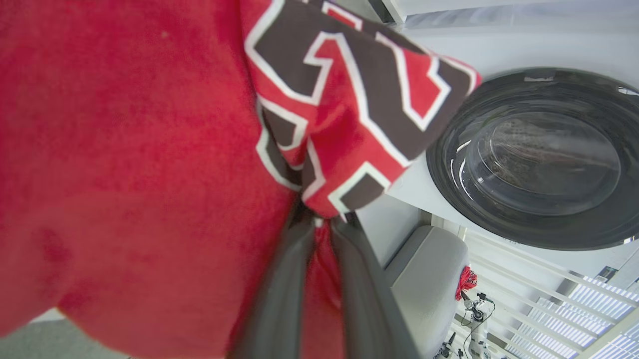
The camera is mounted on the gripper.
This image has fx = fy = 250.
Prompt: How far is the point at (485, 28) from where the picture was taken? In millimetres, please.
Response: 456

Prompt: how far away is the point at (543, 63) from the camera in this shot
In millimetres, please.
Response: 407

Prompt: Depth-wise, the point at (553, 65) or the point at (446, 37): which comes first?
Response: point at (553, 65)

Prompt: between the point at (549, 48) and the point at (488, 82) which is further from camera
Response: point at (488, 82)

